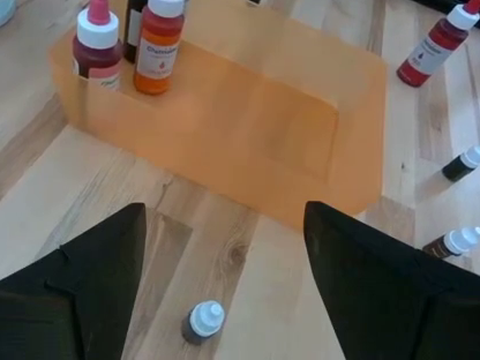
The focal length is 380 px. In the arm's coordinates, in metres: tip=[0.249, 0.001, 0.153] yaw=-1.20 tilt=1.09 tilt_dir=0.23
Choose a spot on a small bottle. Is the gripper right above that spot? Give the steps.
Small bottle: at (449, 32)
Going straight down, the gripper lands at: (143, 356)
Gap right in the image ~ 0.291 m
Gap up in the image ~ 0.316 m
Image right, in the arm's axes = (cos(yaw), sin(yaw)) = (cos(-1.20), sin(-1.20)) = (0.362, -0.932)
Image up, in the arm's axes = (-sin(yaw), cos(yaw)) = (0.932, 0.362)
Move = gap right * image right + gap up * image up = 0.291 * (0.362, -0.932) + 0.316 * (0.932, 0.362) = (0.400, -0.157) m
Goal = tip + move = (0.249, 0.001) + (0.400, -0.157) = (0.649, -0.156) m
Length of the move = sqrt(0.400**2 + (-0.157)**2) = 0.430 m
Lined up (within 0.02 m)? 0.430 >= 0.02, so no
